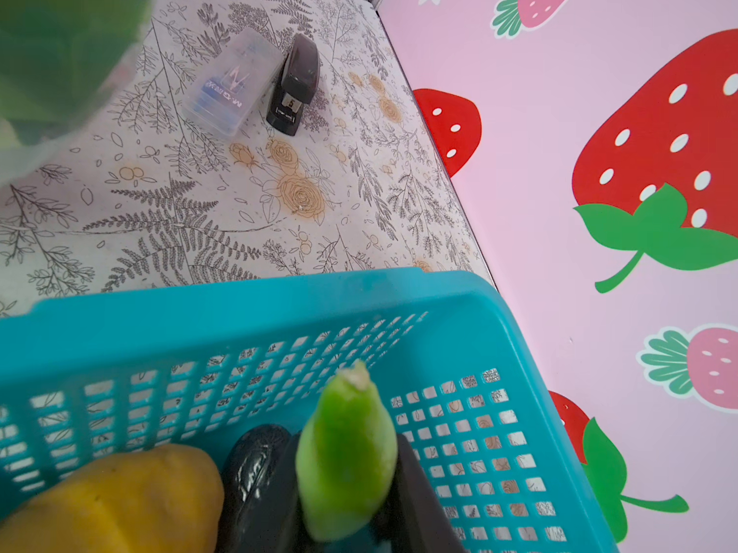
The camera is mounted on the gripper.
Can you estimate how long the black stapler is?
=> 9.2 cm
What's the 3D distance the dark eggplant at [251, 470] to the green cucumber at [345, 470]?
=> 10.2 cm
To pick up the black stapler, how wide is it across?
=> 3.2 cm
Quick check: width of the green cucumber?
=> 2.3 cm
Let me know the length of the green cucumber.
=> 3.3 cm
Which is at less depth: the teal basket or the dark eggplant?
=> The teal basket
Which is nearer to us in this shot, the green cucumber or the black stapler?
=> The green cucumber
